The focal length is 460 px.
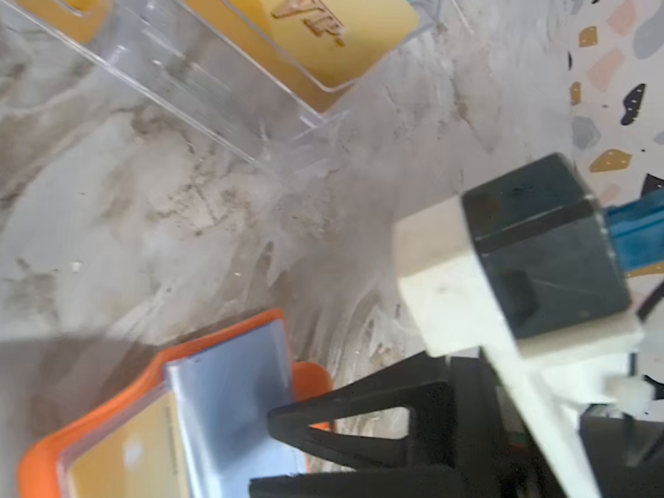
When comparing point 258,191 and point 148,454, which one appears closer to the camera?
point 148,454

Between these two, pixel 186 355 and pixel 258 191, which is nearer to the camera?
pixel 186 355

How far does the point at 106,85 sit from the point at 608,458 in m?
0.214

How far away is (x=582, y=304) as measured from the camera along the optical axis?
11.6cm

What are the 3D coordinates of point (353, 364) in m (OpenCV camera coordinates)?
(0.010, 0.065, 0.278)

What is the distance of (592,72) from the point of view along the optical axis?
65.5cm

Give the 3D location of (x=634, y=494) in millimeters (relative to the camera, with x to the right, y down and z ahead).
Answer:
(90, 71, 158)

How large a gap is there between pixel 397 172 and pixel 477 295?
214mm

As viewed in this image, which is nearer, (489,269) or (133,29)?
(489,269)

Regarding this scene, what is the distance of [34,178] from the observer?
0.145 metres

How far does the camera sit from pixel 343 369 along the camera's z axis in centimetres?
27.1

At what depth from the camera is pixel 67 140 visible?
6.06 inches

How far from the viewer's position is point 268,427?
203 millimetres

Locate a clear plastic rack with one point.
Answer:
(165, 75)

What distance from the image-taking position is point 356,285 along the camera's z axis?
284 mm

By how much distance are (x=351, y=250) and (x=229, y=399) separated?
119mm

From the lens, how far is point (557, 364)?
0.402 feet

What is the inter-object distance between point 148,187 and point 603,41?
2.121ft
